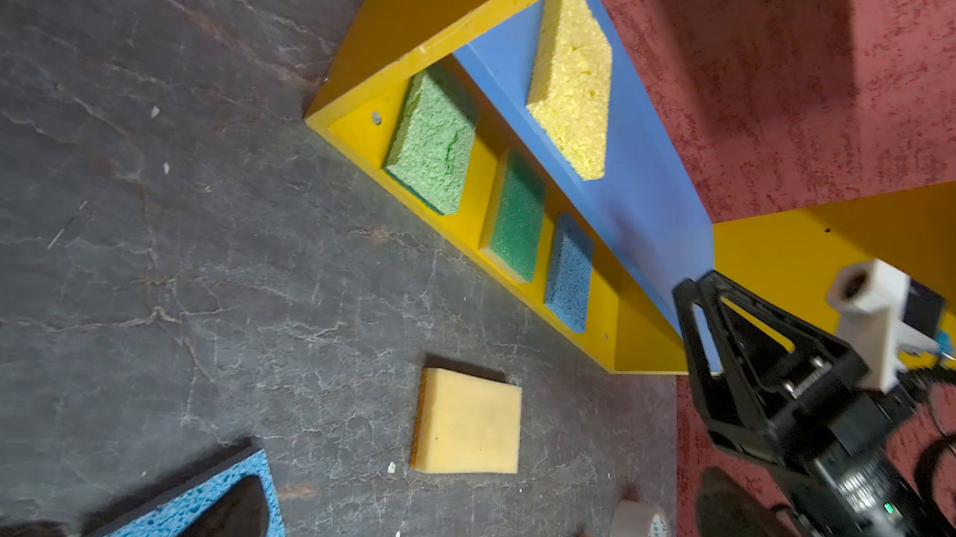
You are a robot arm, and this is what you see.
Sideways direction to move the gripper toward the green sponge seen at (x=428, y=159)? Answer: Left.
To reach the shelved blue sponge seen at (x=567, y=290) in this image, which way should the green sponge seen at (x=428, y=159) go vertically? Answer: Down.
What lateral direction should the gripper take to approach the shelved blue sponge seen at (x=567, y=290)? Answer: Right.
